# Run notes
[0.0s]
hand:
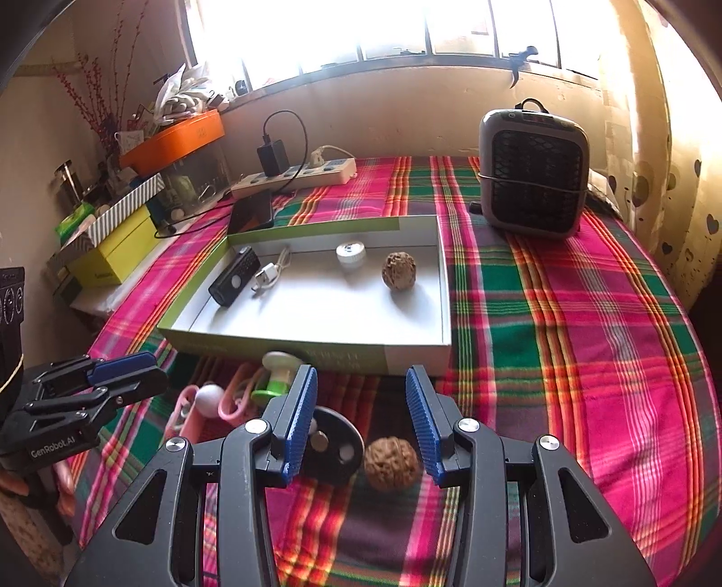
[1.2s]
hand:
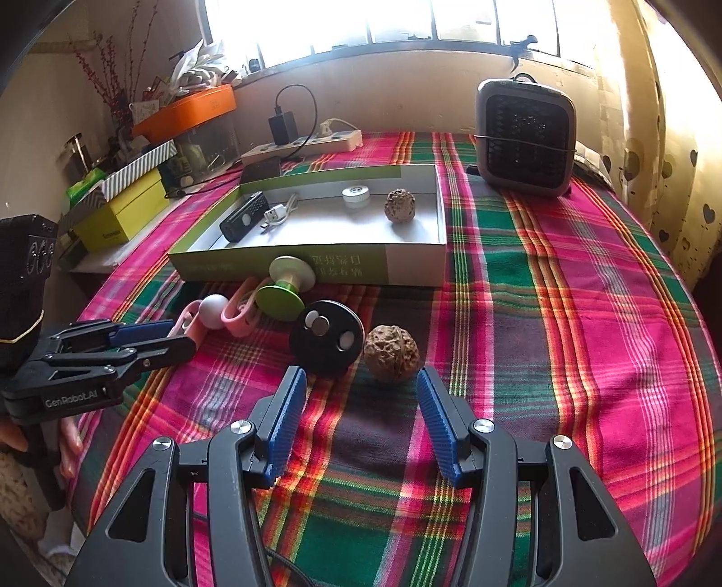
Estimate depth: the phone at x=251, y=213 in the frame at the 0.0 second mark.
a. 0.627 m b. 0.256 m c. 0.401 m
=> c
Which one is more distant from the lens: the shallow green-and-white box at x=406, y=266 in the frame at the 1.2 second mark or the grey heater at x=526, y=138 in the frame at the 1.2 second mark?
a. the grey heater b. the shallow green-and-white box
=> a
